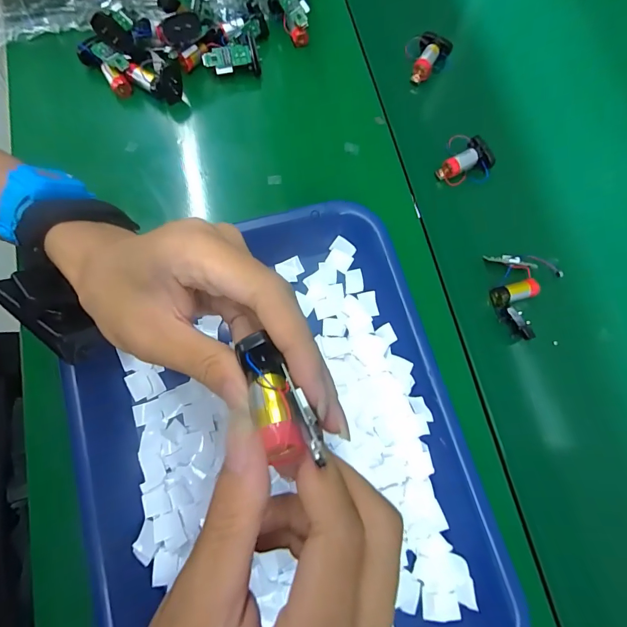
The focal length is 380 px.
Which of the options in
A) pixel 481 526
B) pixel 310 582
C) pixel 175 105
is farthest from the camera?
pixel 175 105

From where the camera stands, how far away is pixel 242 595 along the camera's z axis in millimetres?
121

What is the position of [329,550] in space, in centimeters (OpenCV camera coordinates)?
(0.5, 7.0, 11.2)

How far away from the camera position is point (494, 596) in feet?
0.820

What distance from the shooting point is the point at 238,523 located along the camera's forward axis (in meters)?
0.118

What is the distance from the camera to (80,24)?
36.2cm

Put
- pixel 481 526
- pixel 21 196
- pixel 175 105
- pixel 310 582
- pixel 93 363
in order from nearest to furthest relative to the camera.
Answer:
pixel 310 582 < pixel 21 196 < pixel 481 526 < pixel 93 363 < pixel 175 105

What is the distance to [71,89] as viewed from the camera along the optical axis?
364mm

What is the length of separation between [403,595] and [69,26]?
0.570 meters

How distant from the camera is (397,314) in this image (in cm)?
29.4

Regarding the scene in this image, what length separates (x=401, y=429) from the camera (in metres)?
0.285

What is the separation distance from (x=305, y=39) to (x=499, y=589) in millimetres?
487

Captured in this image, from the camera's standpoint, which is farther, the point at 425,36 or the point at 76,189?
the point at 425,36

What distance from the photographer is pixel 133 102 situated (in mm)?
358

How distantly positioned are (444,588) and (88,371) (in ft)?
0.987

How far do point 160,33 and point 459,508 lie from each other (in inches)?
18.73

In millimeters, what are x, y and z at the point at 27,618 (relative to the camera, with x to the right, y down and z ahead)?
(-201, 214, 264)

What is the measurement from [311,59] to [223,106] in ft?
0.474

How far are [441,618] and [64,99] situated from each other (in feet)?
1.789

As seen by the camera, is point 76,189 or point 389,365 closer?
point 76,189

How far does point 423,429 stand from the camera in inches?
11.32

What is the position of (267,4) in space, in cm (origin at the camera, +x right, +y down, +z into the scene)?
(-4.6, -31.1, 37.8)

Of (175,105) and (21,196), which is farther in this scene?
(175,105)
